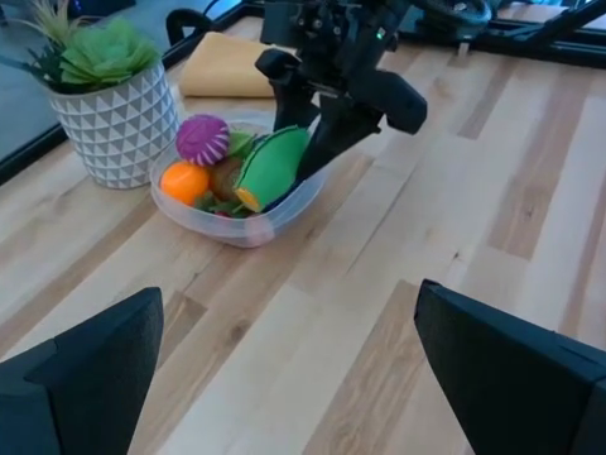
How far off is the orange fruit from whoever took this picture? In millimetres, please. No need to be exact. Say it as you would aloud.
Four hundred eighteen millimetres.

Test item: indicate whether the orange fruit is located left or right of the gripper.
Left.

